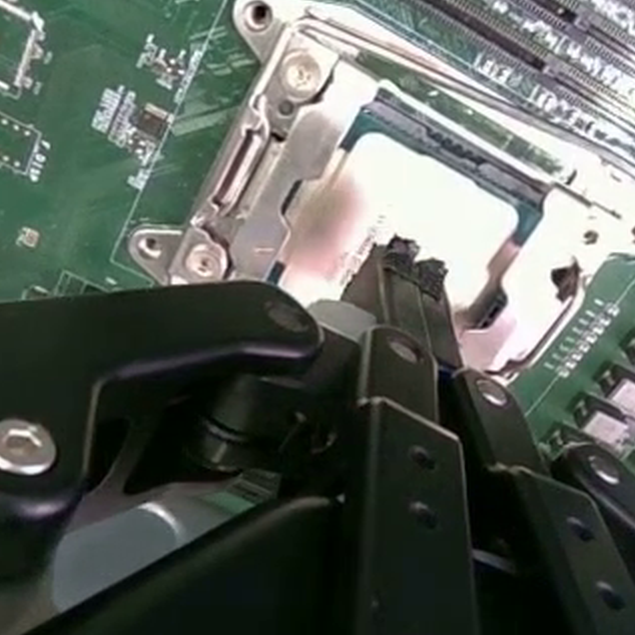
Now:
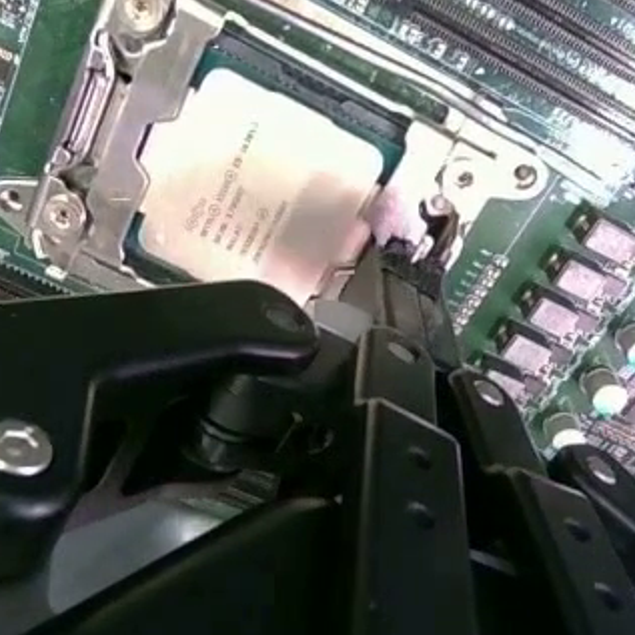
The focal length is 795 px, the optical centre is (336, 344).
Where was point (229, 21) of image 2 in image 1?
[382, 87]
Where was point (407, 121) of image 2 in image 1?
[540, 183]
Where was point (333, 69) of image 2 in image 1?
[473, 133]
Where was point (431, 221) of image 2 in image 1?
[554, 273]
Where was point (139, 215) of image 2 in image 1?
[279, 265]
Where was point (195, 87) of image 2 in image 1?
[346, 148]
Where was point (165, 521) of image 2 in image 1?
hidden
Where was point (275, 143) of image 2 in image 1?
[417, 201]
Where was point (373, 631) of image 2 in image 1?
on the gripper
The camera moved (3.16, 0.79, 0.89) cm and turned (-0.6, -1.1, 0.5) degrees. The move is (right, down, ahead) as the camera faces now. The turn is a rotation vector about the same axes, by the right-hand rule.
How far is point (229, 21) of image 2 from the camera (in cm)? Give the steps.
Same point in image 1: (382, 87)
Lens distortion: small
Corrected for the turn = (382, 87) rotated by (0.6, 1.1, -0.5) degrees = (395, 77)
Disparity in x = 395 - 229 = 166 px
Pixels from centre = 395 - 336 = 59 px
Depth = (focal length * move right - pixels from centre * move ahead) / disparity = (795 * 3.16 - 59 * 0.89) / 166 = (2512.2 - 52.51) / 166 = 2459.69 / 166 = 14.8 cm
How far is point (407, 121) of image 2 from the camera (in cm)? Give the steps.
Same point in image 1: (540, 183)
Lens distortion: small
Corrected for the turn = (540, 183) rotated by (0.6, 1.1, -0.5) degrees = (555, 172)
Disparity in x = 555 - 407 = 148 px
Pixels from centre = 555 - 336 = 219 px
Depth = (focal length * move right - pixels from centre * move ahead) / disparity = (795 * 3.16 - 219 * 0.89) / 148 = (2512.2 - 194.91) / 148 = 2317.29 / 148 = 15.7 cm
